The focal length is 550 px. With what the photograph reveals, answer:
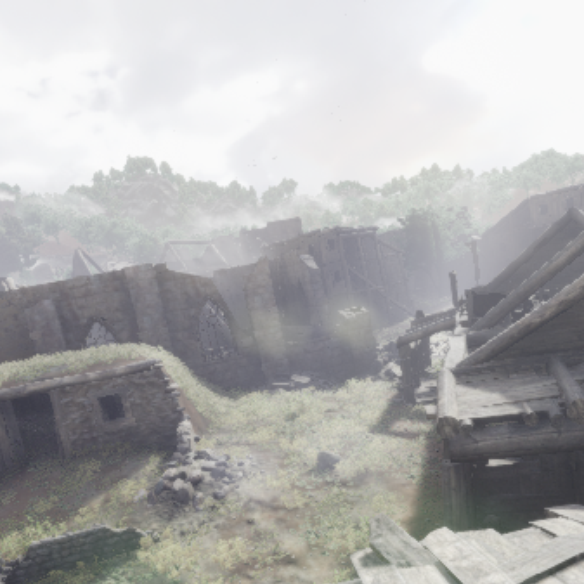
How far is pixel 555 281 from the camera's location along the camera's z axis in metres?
23.9

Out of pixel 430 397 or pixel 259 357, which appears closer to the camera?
pixel 430 397

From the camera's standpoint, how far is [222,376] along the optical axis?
27.3m

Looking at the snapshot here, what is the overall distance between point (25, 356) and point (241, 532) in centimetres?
1682

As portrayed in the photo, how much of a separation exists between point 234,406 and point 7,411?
27.1 ft

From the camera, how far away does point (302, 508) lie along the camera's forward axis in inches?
536

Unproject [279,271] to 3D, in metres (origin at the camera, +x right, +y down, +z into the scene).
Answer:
(-0.87, -1.22, 42.57)

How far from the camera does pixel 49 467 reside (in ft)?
57.7

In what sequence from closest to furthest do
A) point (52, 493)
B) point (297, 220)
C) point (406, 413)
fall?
point (52, 493)
point (406, 413)
point (297, 220)

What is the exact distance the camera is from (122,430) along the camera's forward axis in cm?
1810

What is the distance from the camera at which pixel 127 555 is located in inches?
497

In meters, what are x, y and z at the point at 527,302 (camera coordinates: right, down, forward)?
(7.52, 0.45, 17.68)

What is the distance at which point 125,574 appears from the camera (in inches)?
471

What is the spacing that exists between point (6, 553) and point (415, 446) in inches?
461

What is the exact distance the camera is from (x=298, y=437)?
17.9 meters

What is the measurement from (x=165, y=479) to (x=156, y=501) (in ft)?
2.65

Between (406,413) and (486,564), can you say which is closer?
(486,564)

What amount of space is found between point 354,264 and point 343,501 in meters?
41.7

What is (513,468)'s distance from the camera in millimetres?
11313

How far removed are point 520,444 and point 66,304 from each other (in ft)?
72.3

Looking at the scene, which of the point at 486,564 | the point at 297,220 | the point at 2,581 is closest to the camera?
the point at 486,564

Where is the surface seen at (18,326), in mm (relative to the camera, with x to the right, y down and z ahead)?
(-12382, 1766, 25507)

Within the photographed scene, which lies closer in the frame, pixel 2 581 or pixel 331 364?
pixel 2 581
